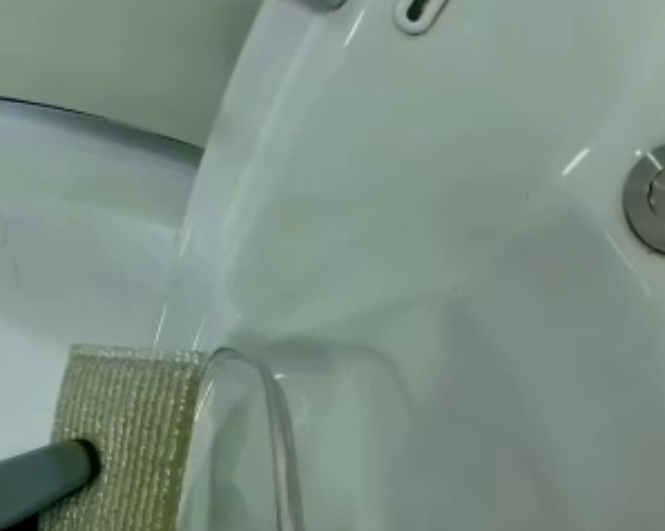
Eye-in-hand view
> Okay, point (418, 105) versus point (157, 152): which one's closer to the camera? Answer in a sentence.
Depth-wise, of point (418, 105) and point (157, 152), the nearer is point (418, 105).
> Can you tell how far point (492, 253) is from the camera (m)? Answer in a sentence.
Point (492, 253) has a depth from the camera of 0.213 m.
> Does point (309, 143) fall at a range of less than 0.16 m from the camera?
no
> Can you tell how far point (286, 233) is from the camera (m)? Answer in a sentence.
The depth of point (286, 233) is 0.228 m.
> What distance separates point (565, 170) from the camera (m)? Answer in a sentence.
The estimated depth of point (565, 170) from the camera is 0.196 m.
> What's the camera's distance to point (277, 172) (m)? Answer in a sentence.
The depth of point (277, 172) is 0.220 m.
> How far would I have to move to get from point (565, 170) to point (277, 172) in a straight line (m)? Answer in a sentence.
The distance from point (565, 170) to point (277, 172) is 0.175 m.
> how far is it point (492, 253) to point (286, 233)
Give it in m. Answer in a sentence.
From point (492, 253) to point (286, 233) it is 0.131 m.
